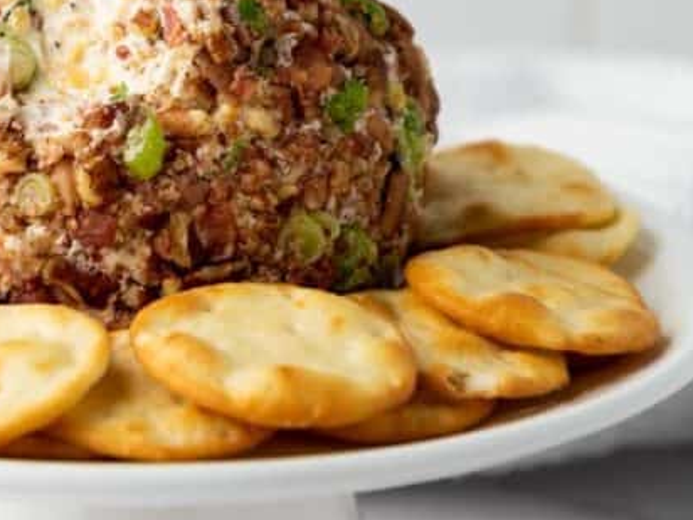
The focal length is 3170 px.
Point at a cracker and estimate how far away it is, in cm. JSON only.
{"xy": [273, 352], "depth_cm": 60.2}
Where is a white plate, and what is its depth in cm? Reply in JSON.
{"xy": [158, 485], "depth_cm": 57.0}
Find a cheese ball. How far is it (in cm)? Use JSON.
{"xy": [140, 110], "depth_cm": 63.5}
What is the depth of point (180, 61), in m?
0.637
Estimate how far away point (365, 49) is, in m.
0.662
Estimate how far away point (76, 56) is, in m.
0.646
